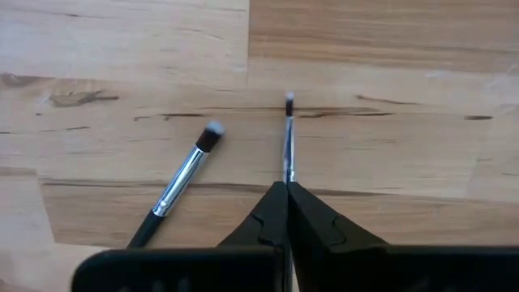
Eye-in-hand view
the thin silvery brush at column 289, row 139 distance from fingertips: 0.022 m
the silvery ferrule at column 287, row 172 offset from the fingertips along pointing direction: 0.011 m
